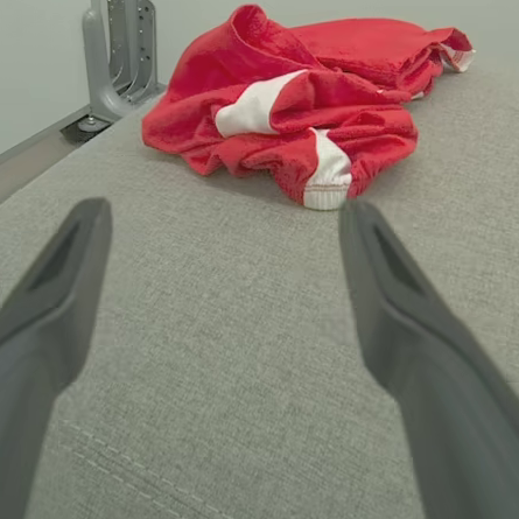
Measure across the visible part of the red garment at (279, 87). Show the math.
Actual size ~ 14.5 cm
Edges: (181, 57), (415, 129)
Size in pixels = sqrt((415 - 181)**2 + (129 - 57)**2) = 245 px
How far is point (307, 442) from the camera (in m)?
0.217
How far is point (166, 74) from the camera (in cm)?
109.3
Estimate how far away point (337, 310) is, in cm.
25.8
